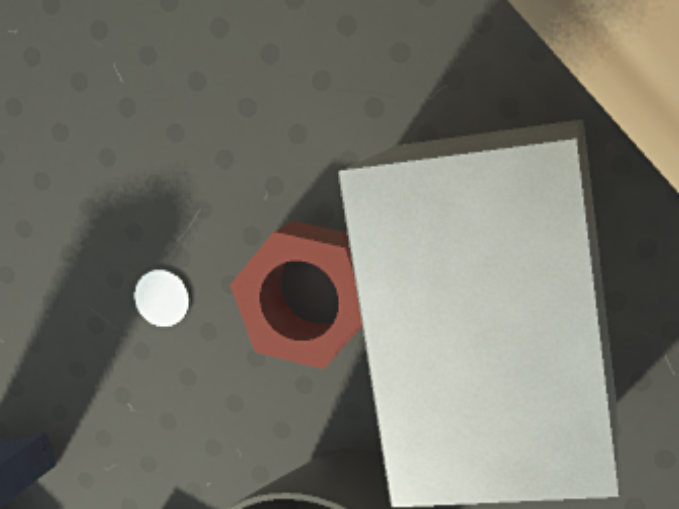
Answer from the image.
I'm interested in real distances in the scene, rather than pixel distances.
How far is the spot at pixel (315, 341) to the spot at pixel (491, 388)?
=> 7 cm
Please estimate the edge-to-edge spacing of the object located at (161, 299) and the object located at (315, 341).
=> 2 cm
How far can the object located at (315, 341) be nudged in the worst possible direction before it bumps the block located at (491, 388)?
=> 1 cm
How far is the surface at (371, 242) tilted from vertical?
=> 90°
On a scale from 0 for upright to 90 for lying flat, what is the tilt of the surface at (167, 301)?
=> 90°
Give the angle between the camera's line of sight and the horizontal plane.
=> 71°
